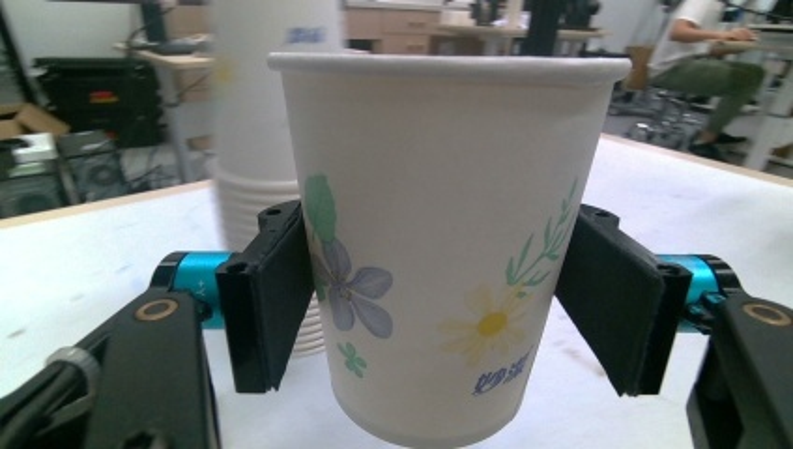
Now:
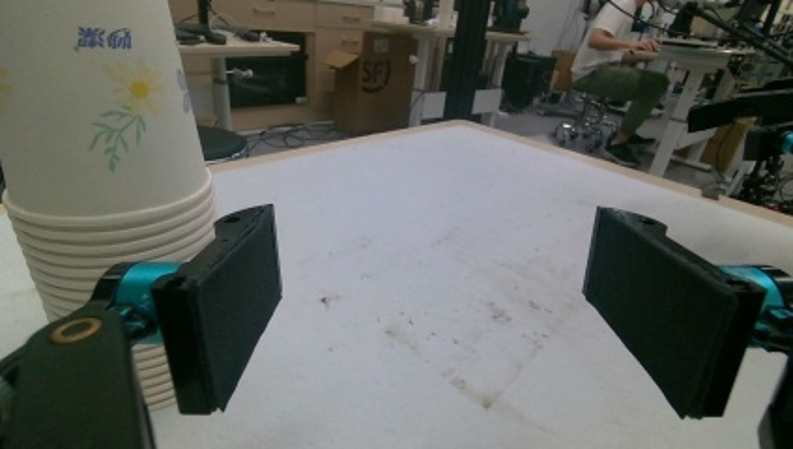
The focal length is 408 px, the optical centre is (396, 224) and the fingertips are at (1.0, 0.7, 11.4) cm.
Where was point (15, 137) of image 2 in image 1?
[233, 116]
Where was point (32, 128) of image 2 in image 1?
[247, 108]
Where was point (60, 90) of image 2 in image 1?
[272, 78]
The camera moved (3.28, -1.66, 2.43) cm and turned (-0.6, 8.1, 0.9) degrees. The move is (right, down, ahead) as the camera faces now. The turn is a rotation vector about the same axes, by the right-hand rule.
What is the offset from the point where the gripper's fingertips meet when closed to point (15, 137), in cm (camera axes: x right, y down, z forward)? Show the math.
Match in image 1: (233, 116)
Lens distortion: small
With the camera's turn undone = (233, 116) rotated by (0.6, -8.1, -0.9) degrees = (159, 107)
Disparity in x = 159 - 15 = 144 px
Pixels from centre = 159 - 396 = -237 px
Depth = (focal length * move right - pixels from centre * move ahead) / disparity = (408 * 3.28 - (-237) * 2.43) / 144 = (1338.24 - (-575.91)) / 144 = 1914.15 / 144 = 13.3 cm
Right of the camera ≈ -12.6 cm
Down from the camera ≈ -2.9 cm
Offset = (right, down, depth) - fingertips = (-12.6, -2.9, 13.3) - (1.0, 0.7, 11.4) = (-13.6, -3.6, 1.9) cm
Would closing now pinch that exact spot? no
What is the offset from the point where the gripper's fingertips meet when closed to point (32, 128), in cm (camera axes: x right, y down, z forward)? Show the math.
Match in image 1: (247, 108)
Lens distortion: small
With the camera's turn undone = (247, 108) rotated by (0.6, -8.1, -0.9) degrees = (175, 99)
Disparity in x = 175 - 32 = 143 px
Pixels from centre = 175 - 396 = -221 px
Depth = (focal length * move right - pixels from centre * move ahead) / disparity = (408 * 3.28 - (-221) * 2.43) / 143 = (1338.24 - (-537.03)) / 143 = 1875.27 / 143 = 13.1 cm
Right of the camera = (x - centre x) * depth / focal length = (32 - 396) * 13.1 / 408 = -11.7 cm
Down from the camera = (y - centre y) * depth / focal length = (128 - 224) * 13.1 / 408 = -3.1 cm
Offset = (right, down, depth) - fingertips = (-11.7, -3.1, 13.1) - (1.0, 0.7, 11.4) = (-12.7, -3.8, 1.7) cm
Would closing now pinch that exact spot? no
